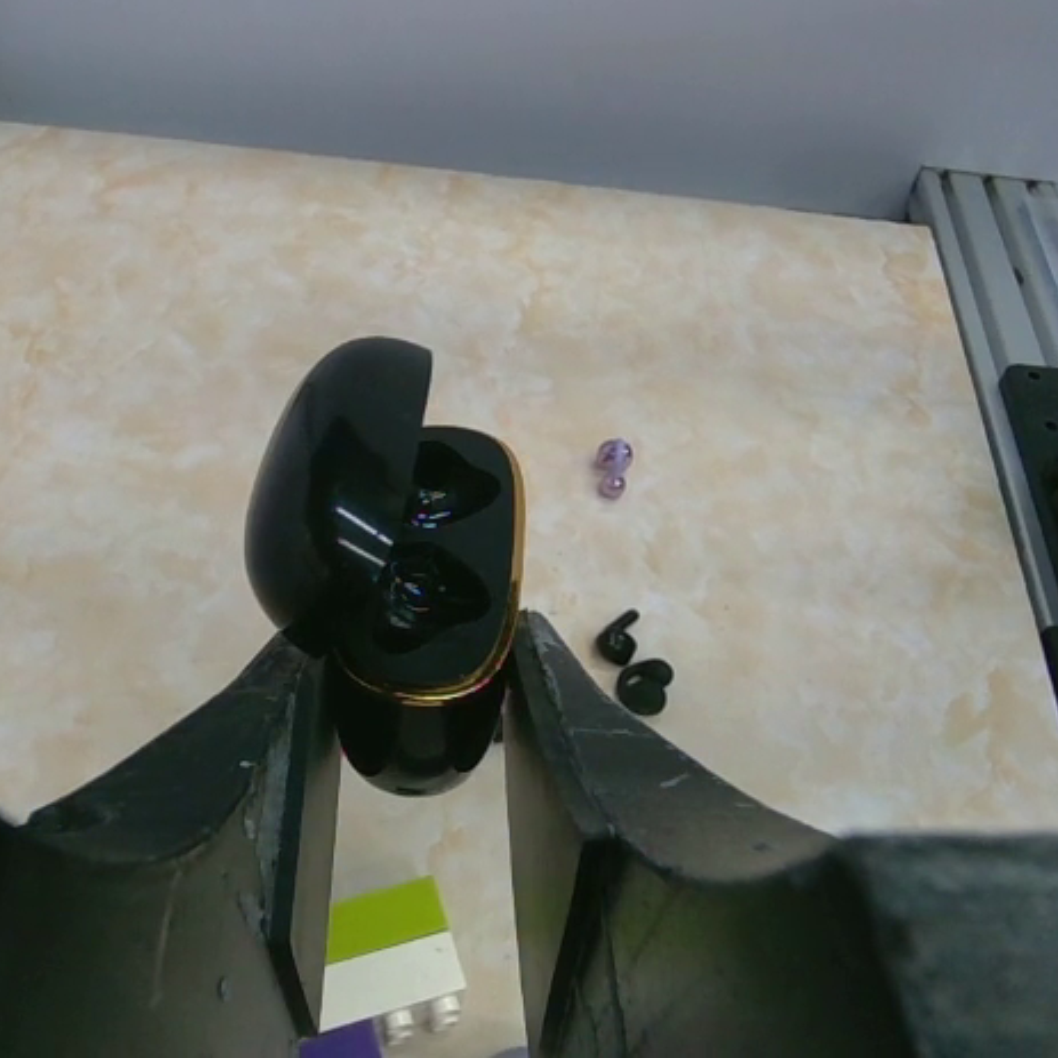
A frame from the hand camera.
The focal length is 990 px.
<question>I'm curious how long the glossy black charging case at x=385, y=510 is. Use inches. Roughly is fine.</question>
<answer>2</answer>
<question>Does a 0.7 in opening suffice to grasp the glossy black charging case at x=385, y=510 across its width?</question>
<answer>No</answer>
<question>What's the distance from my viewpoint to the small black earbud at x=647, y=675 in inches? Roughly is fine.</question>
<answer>17</answer>
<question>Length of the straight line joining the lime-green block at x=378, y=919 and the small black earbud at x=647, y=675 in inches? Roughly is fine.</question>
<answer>6</answer>
